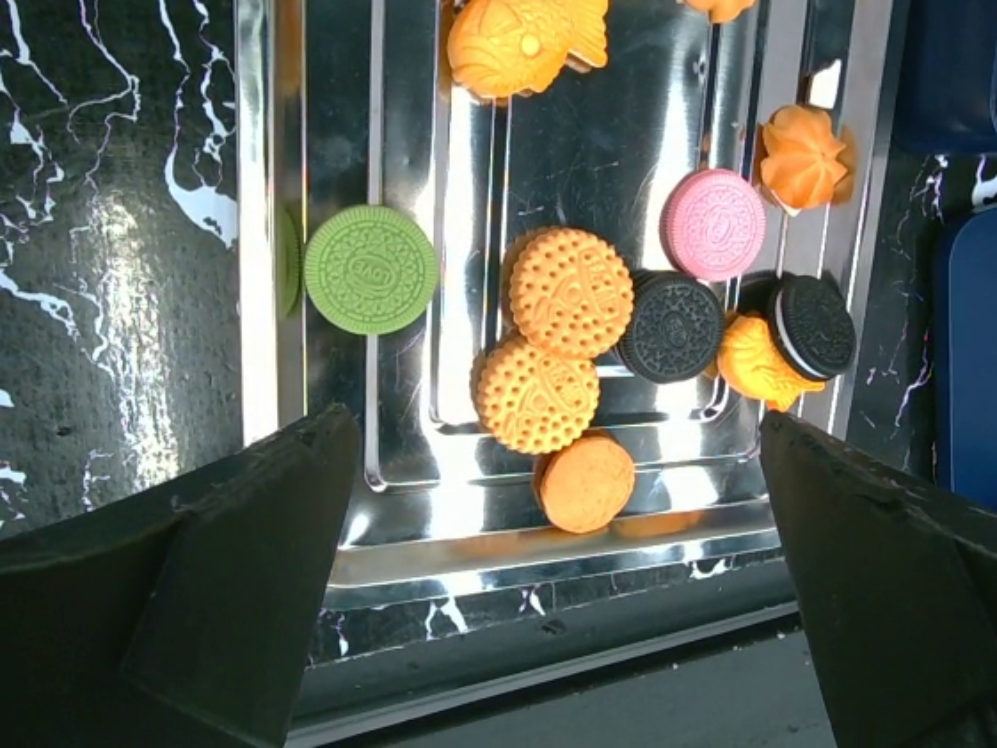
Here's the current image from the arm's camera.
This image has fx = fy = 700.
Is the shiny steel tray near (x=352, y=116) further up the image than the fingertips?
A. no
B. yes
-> B
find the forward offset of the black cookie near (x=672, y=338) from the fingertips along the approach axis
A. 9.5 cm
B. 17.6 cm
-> A
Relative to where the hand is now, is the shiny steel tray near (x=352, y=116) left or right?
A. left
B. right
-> A
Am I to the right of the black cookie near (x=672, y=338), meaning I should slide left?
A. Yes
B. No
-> B
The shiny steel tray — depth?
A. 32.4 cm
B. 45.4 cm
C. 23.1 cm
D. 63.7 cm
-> C
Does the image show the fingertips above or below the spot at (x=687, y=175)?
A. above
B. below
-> B
